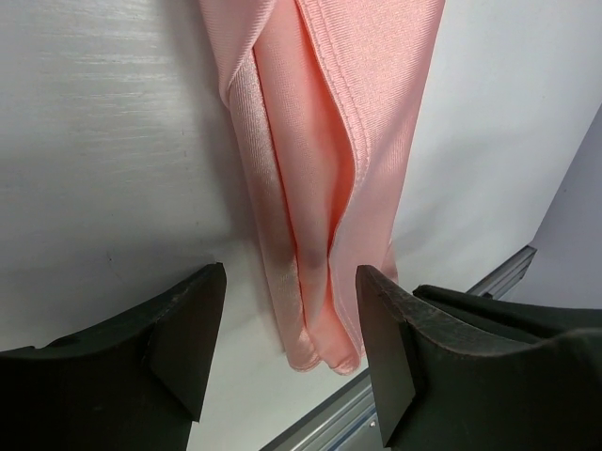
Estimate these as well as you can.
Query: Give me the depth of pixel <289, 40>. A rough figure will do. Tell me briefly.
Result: Approximately 10 centimeters.
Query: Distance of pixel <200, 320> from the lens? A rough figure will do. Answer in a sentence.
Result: It's about 11 centimeters away.
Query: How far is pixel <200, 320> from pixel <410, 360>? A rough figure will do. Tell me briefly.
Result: Straight line: 7 centimeters.
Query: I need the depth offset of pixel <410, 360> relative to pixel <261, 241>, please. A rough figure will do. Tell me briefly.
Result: Just about -8 centimeters.
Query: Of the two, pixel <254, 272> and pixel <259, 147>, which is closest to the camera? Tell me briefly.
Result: Should be pixel <259, 147>.
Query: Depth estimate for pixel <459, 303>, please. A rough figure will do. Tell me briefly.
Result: Estimated at 19 centimeters.
